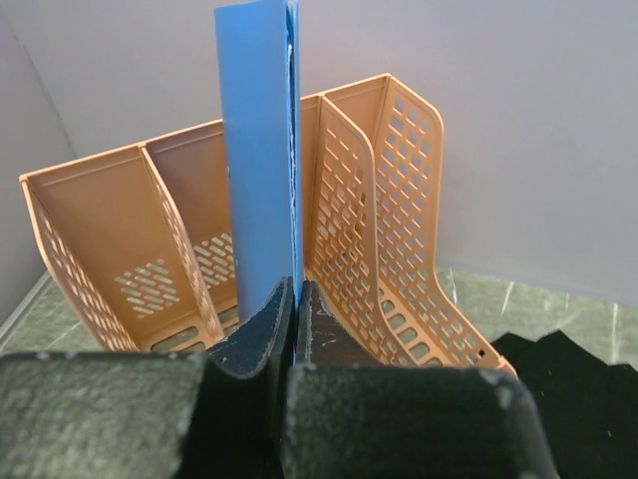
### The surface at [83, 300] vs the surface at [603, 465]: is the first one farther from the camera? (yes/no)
no

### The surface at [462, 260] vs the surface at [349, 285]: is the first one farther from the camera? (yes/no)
yes

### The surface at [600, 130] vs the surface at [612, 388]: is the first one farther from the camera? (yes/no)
no

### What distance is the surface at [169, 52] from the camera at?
429mm

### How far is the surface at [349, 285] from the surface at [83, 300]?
272mm

